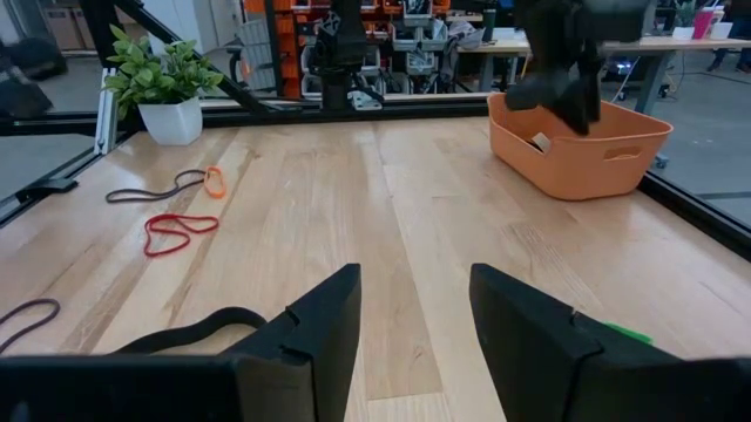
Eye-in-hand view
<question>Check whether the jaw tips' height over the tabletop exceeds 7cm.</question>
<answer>Yep</answer>
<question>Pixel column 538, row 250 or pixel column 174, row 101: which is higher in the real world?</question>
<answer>Pixel column 174, row 101</answer>
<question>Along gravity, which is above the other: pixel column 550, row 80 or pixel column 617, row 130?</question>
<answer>Pixel column 550, row 80</answer>
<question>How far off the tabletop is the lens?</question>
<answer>About 21.2cm</answer>
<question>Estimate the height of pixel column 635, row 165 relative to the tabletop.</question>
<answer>About 4.3cm</answer>
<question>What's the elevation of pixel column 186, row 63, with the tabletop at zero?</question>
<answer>About 11.9cm</answer>
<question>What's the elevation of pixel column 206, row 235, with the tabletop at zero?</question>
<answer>About 0.0cm</answer>
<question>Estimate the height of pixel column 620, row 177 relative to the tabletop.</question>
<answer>About 2.9cm</answer>
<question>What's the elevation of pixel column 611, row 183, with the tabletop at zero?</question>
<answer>About 2.3cm</answer>
